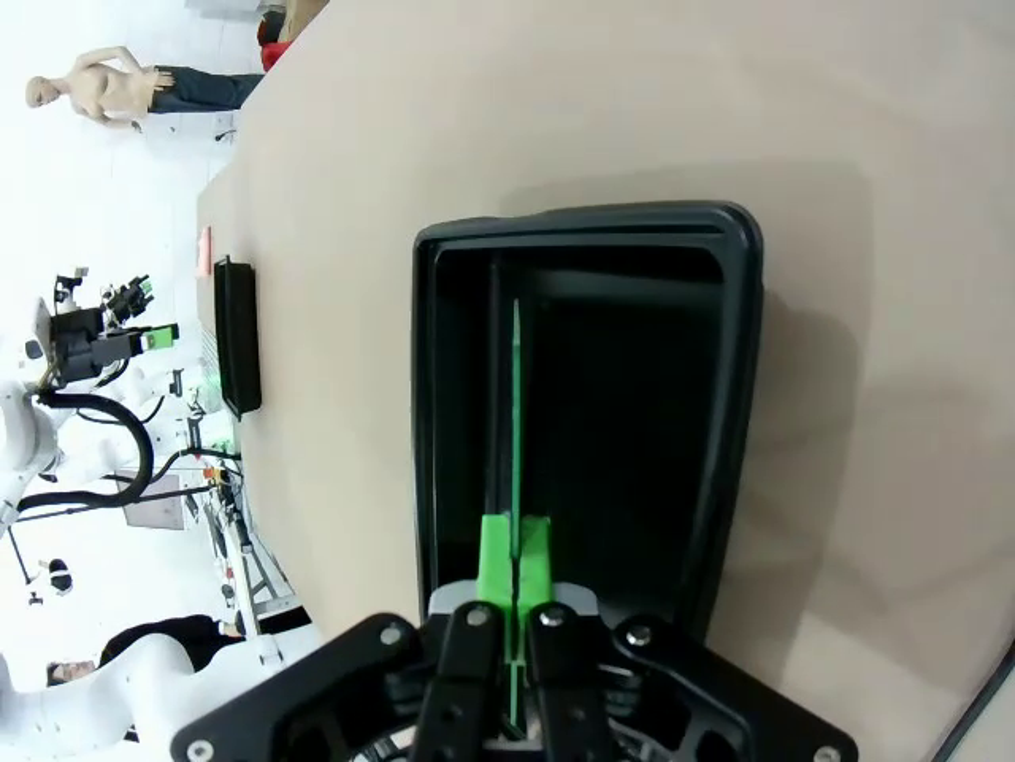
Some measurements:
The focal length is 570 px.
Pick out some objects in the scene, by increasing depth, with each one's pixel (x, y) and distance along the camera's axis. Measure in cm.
black plastic bin: [639, 323]; 16.1 cm
black tray: [235, 292]; 56.0 cm
mannequin: [110, 88]; 187.8 cm

